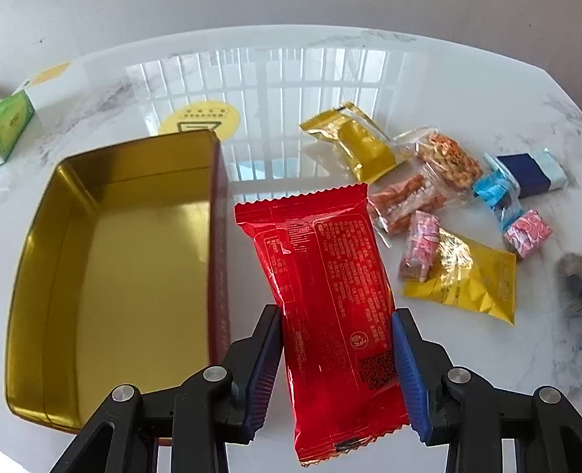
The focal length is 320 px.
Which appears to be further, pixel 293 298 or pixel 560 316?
pixel 560 316

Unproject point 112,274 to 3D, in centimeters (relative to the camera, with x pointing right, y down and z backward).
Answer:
(-15.4, 3.2, -23.8)

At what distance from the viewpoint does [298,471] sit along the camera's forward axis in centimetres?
16.1

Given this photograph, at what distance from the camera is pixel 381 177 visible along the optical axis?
11.13 inches

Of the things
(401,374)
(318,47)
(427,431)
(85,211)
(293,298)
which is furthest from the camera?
(318,47)

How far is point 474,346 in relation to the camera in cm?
19.7

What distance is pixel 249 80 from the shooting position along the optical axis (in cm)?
38.6

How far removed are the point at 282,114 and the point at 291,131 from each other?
0.034m

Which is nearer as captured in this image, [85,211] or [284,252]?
[284,252]

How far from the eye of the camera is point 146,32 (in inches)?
36.16

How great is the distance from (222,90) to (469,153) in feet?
1.036

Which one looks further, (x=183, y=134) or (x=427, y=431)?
(x=183, y=134)

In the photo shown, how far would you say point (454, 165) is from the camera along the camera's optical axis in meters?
0.270

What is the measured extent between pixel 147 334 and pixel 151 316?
0.015m

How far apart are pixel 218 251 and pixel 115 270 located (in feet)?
0.351

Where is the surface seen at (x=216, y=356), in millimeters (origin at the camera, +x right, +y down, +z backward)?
(-42, 65, -161)

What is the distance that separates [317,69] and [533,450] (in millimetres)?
457

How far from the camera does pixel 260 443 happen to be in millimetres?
172

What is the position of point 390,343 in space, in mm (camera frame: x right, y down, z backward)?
(36, 40, -107)

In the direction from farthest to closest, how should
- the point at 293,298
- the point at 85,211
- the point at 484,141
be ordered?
the point at 484,141, the point at 85,211, the point at 293,298

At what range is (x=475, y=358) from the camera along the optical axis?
0.631 feet

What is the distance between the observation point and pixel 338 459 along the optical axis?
16.4cm

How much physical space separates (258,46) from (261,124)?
8.67 inches
